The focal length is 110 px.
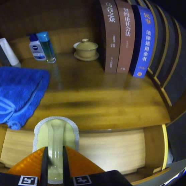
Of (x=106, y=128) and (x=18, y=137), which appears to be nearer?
(x=106, y=128)

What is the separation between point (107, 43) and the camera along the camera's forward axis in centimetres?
24.8

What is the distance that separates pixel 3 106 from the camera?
0.184m

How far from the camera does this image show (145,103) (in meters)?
0.260

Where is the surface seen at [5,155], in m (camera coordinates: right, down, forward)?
(-0.267, 0.240, 0.214)

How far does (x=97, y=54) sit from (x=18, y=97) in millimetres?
297

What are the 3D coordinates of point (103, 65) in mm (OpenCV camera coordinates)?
(38, -102, 350)

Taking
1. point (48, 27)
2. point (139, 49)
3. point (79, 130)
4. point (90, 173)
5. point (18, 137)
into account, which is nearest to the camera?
point (90, 173)

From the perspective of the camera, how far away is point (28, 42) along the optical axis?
338mm

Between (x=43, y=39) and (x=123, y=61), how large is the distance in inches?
9.62

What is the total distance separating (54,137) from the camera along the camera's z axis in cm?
12.5

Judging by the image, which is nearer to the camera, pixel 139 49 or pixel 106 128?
pixel 106 128

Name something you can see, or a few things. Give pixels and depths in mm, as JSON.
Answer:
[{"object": "polished brown wooden countertop", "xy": [93, 96], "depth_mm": 267}, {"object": "open light-wood drawer", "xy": [106, 150], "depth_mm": 280}, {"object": "blue cap", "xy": [33, 37], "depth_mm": 289}, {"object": "white tube", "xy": [9, 52], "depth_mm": 288}, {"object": "saucer", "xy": [86, 59], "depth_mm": 356}]

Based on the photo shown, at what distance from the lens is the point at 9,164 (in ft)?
0.658

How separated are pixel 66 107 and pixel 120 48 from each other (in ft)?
0.717

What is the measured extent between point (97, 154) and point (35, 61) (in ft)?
1.434

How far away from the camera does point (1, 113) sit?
17.7 centimetres

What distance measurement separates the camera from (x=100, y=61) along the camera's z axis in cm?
37.4
